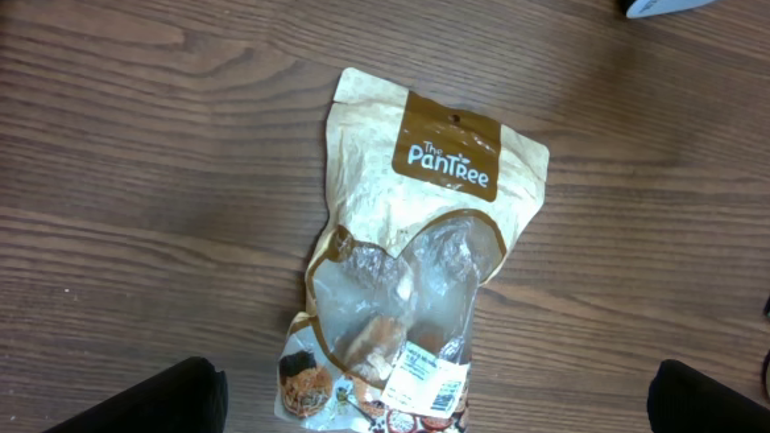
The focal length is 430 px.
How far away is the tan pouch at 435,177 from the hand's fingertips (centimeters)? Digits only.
17.9

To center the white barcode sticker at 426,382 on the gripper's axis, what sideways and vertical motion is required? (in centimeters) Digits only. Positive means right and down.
(0.3, 12.9)

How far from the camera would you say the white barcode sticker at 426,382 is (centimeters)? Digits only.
26.6

